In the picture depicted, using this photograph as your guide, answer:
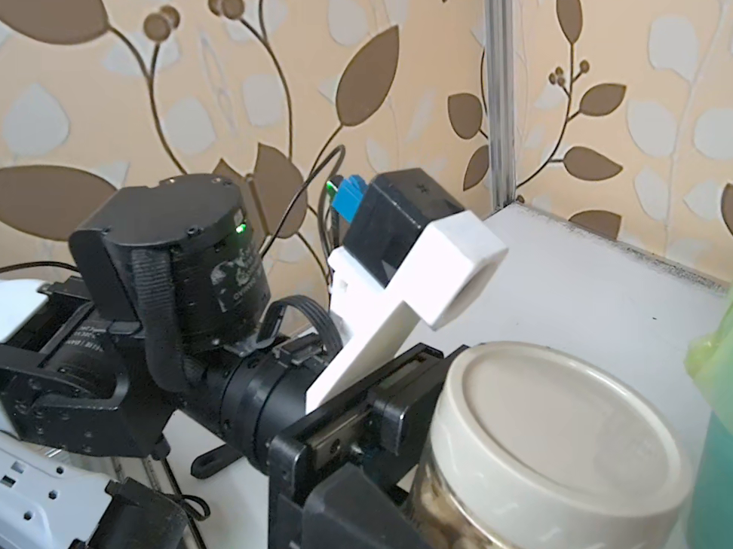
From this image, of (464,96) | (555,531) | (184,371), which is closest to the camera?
(555,531)

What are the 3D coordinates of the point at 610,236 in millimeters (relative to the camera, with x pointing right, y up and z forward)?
(412, 57, 835)

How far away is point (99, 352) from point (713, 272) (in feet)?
2.586

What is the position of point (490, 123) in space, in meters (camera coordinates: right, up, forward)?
(0.230, 0.254, 0.926)

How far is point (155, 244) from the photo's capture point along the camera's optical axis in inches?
8.01

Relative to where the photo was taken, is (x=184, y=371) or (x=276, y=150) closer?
(x=184, y=371)

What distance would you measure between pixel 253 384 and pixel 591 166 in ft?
2.463

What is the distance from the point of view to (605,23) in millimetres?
707

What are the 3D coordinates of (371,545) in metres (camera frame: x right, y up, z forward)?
(0.002, -0.074, 0.144)

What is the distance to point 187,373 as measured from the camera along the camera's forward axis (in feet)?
0.769

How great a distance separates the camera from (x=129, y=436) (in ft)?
0.839

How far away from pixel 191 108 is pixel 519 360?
0.575m

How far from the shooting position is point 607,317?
2.207 feet

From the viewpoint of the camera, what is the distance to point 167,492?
0.593 m

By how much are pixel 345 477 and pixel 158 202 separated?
0.142 metres

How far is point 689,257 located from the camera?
0.735 meters

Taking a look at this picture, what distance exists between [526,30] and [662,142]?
0.897 feet

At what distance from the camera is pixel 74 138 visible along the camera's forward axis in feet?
1.918

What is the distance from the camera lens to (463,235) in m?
0.167

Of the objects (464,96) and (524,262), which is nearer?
(524,262)

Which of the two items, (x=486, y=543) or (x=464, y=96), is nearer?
(x=486, y=543)

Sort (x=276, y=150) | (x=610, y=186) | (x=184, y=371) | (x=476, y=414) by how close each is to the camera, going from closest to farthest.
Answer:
(x=476, y=414) → (x=184, y=371) → (x=276, y=150) → (x=610, y=186)

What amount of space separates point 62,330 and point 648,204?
30.44 inches
